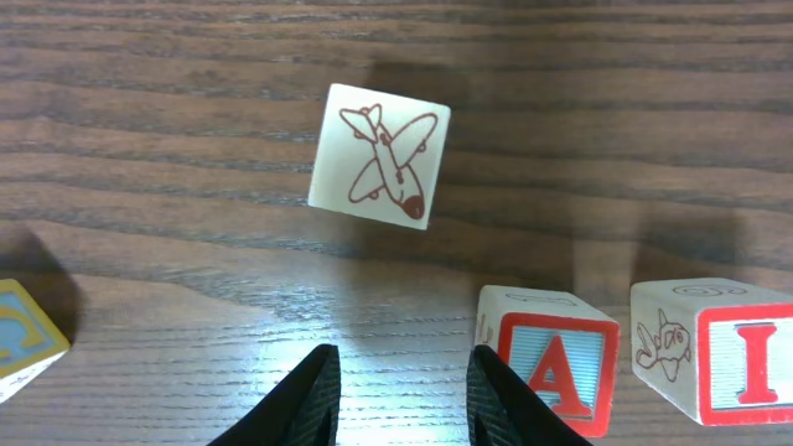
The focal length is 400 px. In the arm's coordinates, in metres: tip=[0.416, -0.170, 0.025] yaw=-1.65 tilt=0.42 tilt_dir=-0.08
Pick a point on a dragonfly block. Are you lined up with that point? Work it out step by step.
Dragonfly block: at (34, 345)
Spot straight below the gripper: (396, 325)
Offset right in the picture ≈ -0.109 m
Offset up in the picture ≈ -0.006 m
Picture right, in the arm's axes = (cos(yaw), sin(yaw)) = (cos(-1.65), sin(-1.65)) = (-0.079, -0.997)
Picture up, in the arm's axes = (-sin(yaw), cos(yaw)) = (0.997, -0.079)
Move = offset right × picture right + offset up × picture up = -0.109 × (-0.079, -0.997) + (-0.006) × (0.997, -0.079) = (0.003, 0.109) m
New position = tip + move = (0.416, -0.170) + (0.003, 0.109) = (0.419, -0.061) m
Distance to move = √(0.003² + 0.109²) = 0.109 m
Lined up (within 0.02 m)? 0.109 ≥ 0.02, so no
